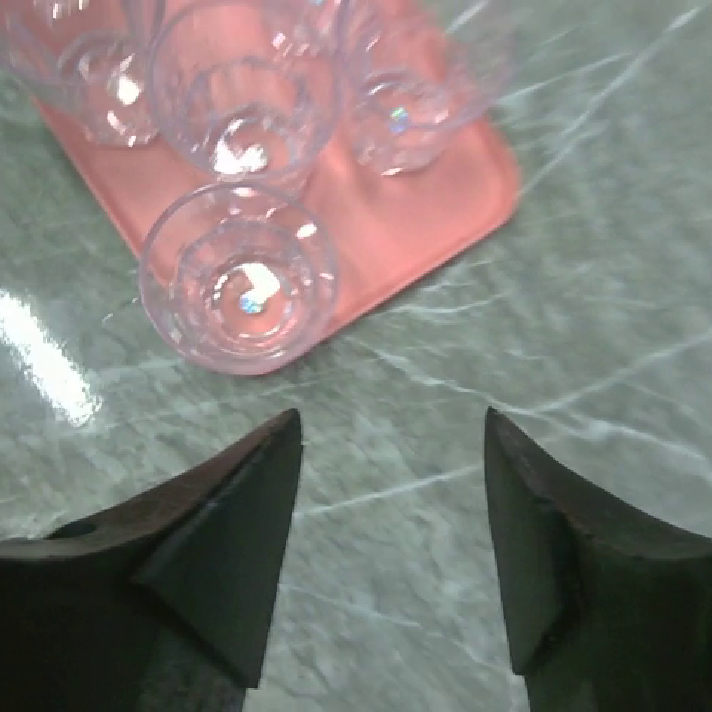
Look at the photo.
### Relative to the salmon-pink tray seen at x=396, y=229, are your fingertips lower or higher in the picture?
lower

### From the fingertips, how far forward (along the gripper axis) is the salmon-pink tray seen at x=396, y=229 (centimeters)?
20.6 cm

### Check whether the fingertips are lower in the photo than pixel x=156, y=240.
yes

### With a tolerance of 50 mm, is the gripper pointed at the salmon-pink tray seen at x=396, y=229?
no

